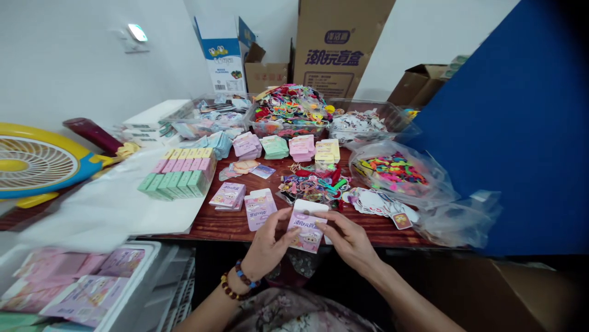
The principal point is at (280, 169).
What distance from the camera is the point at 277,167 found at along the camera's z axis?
54.8cm

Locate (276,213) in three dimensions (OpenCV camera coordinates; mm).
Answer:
(-8, 105, 261)

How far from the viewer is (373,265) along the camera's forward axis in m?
0.214

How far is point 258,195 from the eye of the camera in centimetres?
44.3

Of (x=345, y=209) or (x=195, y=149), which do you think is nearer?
(x=345, y=209)

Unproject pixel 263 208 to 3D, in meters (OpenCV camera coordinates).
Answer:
(-0.049, 0.147, 0.409)

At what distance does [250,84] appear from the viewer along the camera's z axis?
2.944 feet

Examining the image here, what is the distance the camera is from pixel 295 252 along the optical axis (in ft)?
2.743

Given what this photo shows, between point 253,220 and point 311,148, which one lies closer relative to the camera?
point 253,220

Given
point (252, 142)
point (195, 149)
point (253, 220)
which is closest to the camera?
point (253, 220)

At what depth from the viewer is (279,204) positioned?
16.66 inches

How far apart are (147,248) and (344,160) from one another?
76.2 centimetres

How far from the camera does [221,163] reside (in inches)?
22.09

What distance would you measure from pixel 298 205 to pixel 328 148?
35.1 centimetres

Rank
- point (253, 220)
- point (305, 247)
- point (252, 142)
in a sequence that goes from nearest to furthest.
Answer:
1. point (305, 247)
2. point (253, 220)
3. point (252, 142)

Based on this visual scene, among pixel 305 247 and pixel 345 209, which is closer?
pixel 305 247

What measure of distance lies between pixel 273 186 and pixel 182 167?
0.920 ft

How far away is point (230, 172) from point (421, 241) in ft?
1.953

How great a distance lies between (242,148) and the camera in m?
0.546

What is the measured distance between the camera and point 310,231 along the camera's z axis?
26.9cm

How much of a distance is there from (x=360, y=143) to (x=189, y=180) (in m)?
0.631

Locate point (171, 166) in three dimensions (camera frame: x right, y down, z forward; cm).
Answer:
(-32.0, -1.3, 42.1)

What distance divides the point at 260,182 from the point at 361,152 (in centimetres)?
36.2
